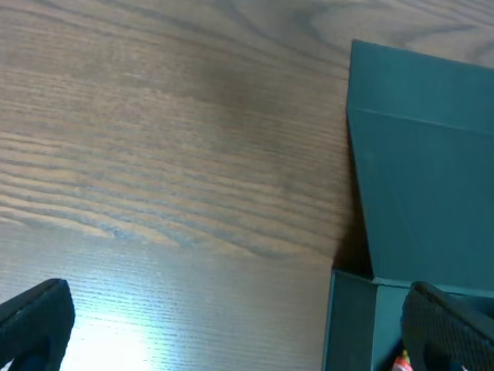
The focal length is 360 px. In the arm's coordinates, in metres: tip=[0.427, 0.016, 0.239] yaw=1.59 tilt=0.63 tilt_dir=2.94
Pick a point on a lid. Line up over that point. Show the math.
Lid: pixel (465, 236)
Going straight down, the gripper lands at: (192, 248)
Error right in the picture ≈ 0.228 m
Error up in the picture ≈ 0.013 m
Picture right, in the arm's axes = (cos(yaw), sin(yaw)) = (cos(1.59), sin(1.59)) = (-0.019, 1.000)
Picture up, in the arm's axes = (-sin(yaw), cos(yaw)) = (-1.000, -0.019)
Move = error right · picture right + error up · picture up = 0.228 · (-0.019, 1.000) + 0.013 · (-1.000, -0.019) = (-0.017, 0.228) m
New position = tip + move = (0.427, 0.016) + (-0.017, 0.228) = (0.410, 0.244) m
Distance to move = √((-0.017)² + 0.228²) = 0.229 m
Lined up before the move (within 0.02 m)? 0.229 ≥ 0.02, so no
